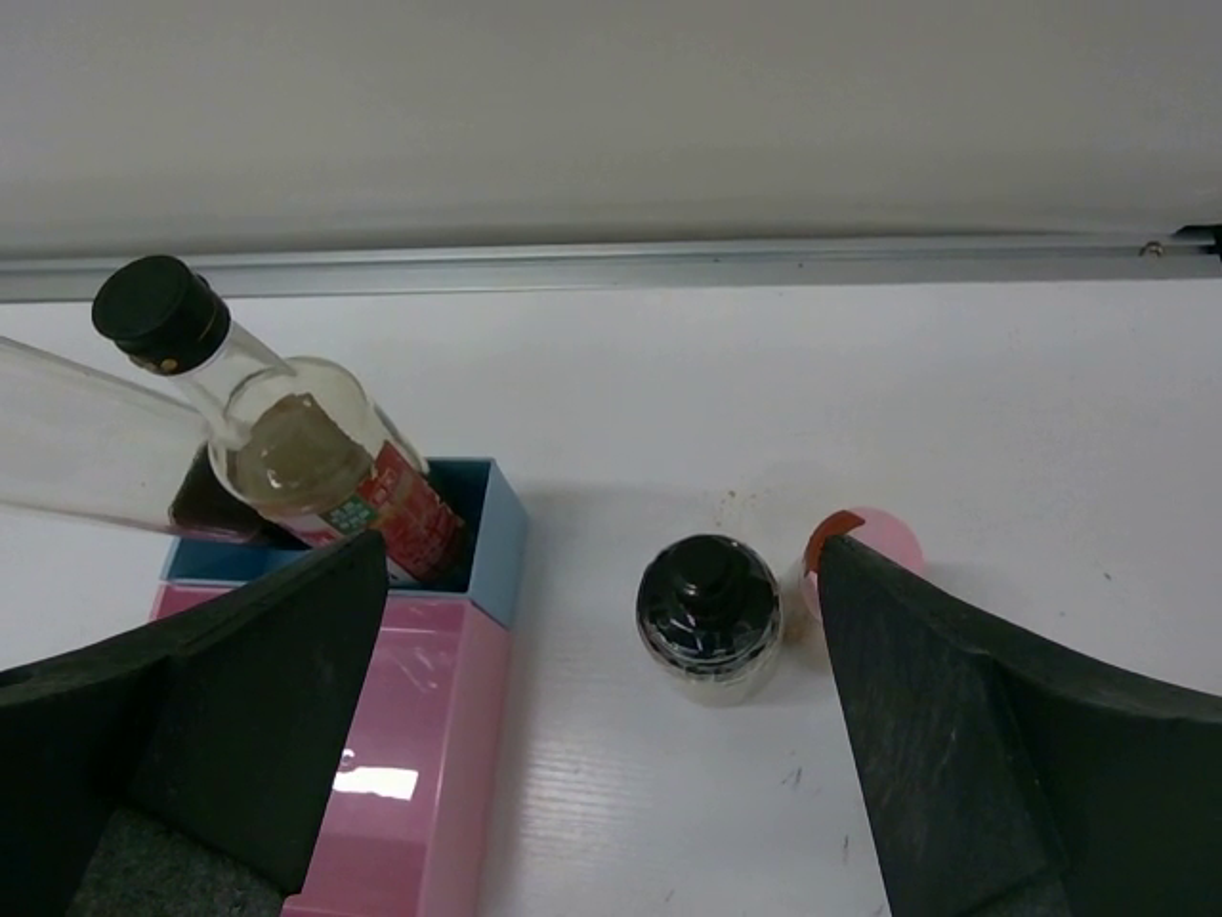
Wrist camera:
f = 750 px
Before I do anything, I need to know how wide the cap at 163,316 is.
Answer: Roughly 3.6 centimeters
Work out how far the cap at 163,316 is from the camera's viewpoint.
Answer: Roughly 21.4 centimeters
